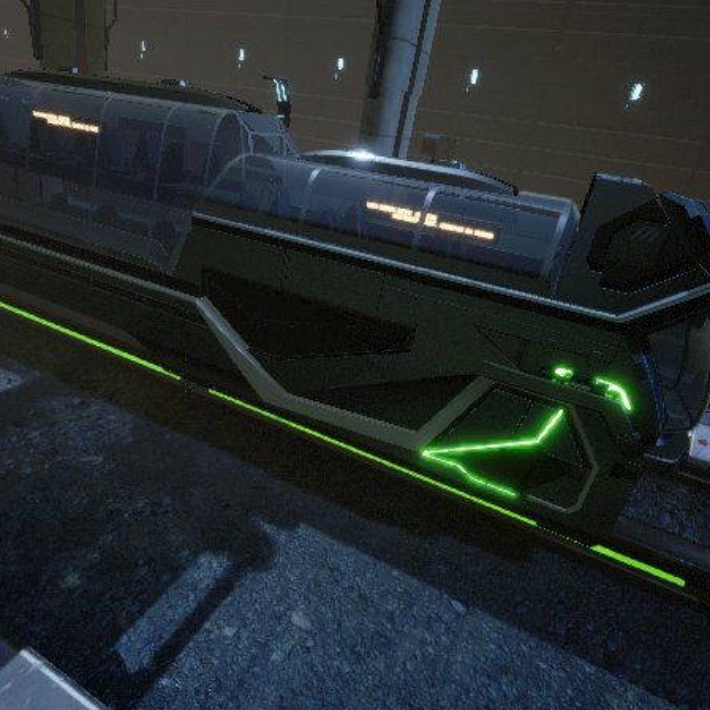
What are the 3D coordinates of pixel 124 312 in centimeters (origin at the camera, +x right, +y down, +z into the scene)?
(-460, -84, 952)

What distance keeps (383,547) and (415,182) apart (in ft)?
64.1

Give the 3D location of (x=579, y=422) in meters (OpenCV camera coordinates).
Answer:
(3.02, 0.94, 7.39)

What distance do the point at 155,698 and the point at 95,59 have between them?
57.2ft

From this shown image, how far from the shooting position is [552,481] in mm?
7848

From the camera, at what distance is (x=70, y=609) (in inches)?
238

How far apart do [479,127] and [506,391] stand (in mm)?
18298

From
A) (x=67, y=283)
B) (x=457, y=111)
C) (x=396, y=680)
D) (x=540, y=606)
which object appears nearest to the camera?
(x=396, y=680)

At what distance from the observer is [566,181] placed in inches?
865

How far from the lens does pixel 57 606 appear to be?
238 inches

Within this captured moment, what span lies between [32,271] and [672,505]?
525 inches

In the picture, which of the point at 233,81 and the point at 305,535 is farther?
the point at 233,81

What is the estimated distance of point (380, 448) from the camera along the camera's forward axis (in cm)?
879

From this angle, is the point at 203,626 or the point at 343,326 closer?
the point at 203,626

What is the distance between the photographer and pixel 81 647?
567 cm

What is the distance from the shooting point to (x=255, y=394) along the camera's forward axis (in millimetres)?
9440

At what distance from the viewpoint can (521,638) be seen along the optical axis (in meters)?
7.25

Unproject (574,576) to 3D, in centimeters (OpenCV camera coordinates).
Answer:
(342, 353, 855)

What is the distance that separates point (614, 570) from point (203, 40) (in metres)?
28.9

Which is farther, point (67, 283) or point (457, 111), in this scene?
point (457, 111)

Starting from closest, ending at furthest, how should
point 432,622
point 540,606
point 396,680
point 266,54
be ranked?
point 396,680
point 432,622
point 540,606
point 266,54

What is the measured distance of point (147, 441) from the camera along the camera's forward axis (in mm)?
9346

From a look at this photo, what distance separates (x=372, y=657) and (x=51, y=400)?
26.1ft
